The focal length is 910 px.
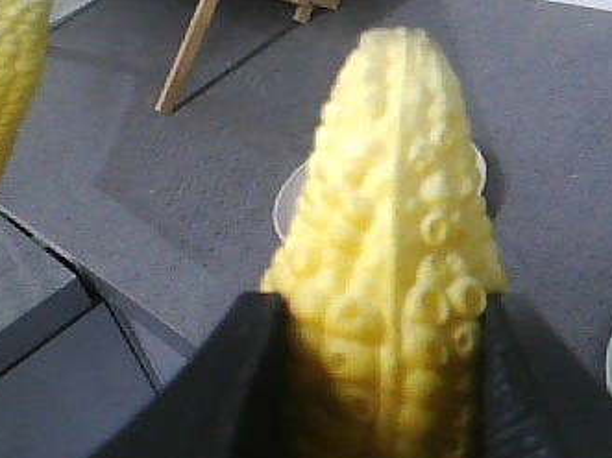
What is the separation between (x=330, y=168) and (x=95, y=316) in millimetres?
871

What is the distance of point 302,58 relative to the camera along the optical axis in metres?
1.137

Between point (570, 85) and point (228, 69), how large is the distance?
0.454 meters

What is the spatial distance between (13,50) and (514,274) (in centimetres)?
53.4

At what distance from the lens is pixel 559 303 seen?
694 mm

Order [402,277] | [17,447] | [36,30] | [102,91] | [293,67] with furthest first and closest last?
1. [102,91]
2. [293,67]
3. [17,447]
4. [36,30]
5. [402,277]

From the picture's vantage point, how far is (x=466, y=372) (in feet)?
0.363

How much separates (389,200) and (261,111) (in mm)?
961

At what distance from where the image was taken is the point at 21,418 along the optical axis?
37.43 inches

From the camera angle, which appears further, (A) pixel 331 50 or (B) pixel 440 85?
(A) pixel 331 50

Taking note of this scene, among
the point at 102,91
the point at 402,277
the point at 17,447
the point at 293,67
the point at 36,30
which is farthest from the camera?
the point at 102,91

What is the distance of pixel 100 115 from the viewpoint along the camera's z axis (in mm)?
1178

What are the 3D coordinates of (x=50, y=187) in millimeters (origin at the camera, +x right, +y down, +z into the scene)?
(-286, -49, 1067)

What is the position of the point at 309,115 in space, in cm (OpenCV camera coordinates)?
(0.4, -12.7, 101.7)

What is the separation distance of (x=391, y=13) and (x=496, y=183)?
1.372 ft

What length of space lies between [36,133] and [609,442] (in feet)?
3.839

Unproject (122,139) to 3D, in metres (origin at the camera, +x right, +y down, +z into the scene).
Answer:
(-0.216, -0.108, 1.106)

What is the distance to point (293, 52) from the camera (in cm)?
115.8

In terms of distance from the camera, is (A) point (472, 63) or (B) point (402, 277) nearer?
(B) point (402, 277)

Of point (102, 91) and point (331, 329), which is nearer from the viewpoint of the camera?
point (331, 329)

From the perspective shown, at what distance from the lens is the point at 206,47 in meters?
1.240

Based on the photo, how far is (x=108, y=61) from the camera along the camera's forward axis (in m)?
1.303

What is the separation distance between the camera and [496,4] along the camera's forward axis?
3.639 ft
